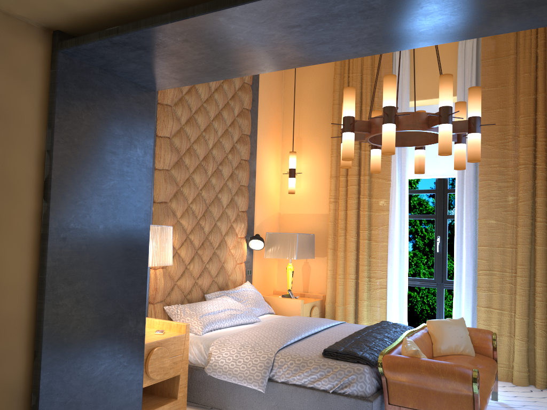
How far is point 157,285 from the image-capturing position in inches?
162

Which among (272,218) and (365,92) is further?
(272,218)

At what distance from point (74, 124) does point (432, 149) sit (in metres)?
4.47

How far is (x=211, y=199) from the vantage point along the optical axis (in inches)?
189

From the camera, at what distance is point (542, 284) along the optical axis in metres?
4.55

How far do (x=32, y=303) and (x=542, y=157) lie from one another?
15.1 ft

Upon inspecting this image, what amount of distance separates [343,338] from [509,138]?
2788 millimetres

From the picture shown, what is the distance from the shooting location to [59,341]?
1.98 m

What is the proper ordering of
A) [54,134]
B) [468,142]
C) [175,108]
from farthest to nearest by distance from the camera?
1. [175,108]
2. [468,142]
3. [54,134]

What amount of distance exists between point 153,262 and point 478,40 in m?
4.17

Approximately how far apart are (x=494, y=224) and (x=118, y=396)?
405 centimetres

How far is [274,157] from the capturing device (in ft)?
20.2

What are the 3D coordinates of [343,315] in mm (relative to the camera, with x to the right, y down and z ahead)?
(820, 1178, 5532)

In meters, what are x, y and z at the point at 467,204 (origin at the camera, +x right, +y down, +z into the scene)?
(2.04, -0.11, 4.98)

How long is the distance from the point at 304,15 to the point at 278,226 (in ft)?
15.5

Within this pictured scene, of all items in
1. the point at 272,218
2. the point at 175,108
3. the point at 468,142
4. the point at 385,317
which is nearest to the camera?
the point at 468,142

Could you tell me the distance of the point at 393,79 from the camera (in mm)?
3156

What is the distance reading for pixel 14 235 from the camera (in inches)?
72.6

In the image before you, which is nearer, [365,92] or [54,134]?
[54,134]

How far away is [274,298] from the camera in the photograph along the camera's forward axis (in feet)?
17.8

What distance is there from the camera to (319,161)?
6015 mm

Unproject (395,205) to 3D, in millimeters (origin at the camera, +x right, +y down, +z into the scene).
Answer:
(1379, -109, 5351)

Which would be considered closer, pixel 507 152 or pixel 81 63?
pixel 81 63
